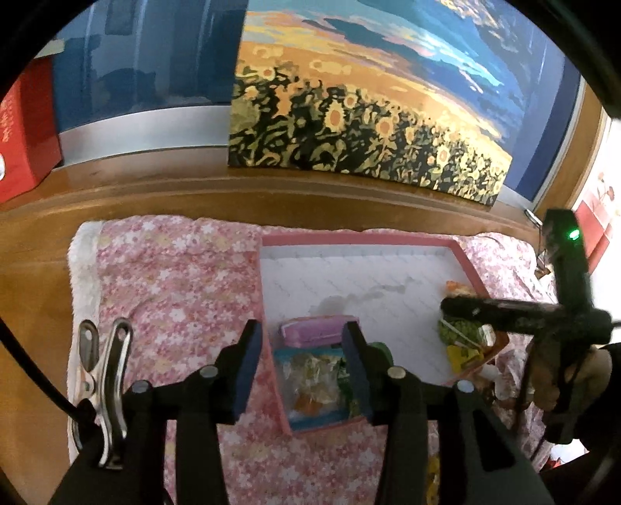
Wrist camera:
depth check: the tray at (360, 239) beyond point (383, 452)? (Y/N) Y.
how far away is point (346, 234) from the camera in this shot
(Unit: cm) 25.0 cm.
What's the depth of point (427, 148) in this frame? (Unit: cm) 25.3 cm.
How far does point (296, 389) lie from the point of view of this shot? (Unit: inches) 6.0 in.
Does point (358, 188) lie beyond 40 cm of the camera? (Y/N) N.
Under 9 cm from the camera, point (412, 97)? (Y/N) N.
